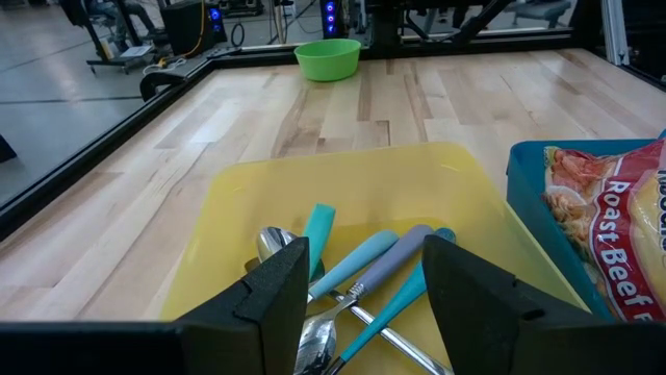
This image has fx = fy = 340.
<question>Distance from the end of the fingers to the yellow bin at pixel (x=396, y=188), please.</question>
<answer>about 15.8 cm</answer>
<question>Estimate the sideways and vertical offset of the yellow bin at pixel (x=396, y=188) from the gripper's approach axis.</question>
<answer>3.6 cm right; 3.2 cm down</answer>
